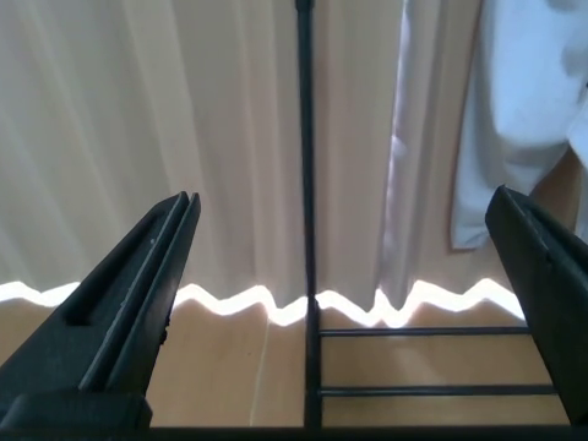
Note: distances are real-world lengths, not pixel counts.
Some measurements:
Query: How far would I have to move to get from the point at (153, 55) to the point at (33, 237) in a straight line?
Result: Around 62.9 centimetres
Query: Is the point at (180, 398) less than 40 centimetres away from where the picture was taken?
Result: No
Query: What's the camera's distance to the point at (153, 55)?
Result: Around 74.8 centimetres
